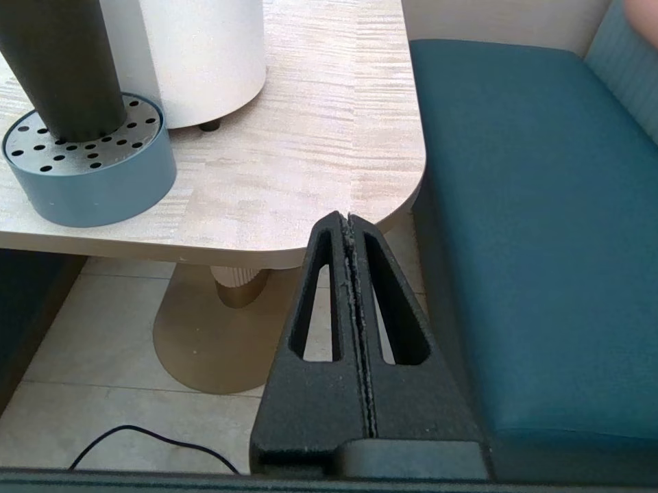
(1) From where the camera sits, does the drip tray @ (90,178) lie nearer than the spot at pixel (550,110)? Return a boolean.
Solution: True
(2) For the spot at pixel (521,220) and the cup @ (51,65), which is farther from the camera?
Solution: The spot at pixel (521,220)
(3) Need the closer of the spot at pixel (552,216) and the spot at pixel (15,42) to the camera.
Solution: The spot at pixel (15,42)
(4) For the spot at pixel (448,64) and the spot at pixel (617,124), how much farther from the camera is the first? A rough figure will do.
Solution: 19 centimeters
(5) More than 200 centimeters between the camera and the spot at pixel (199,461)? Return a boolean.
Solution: False
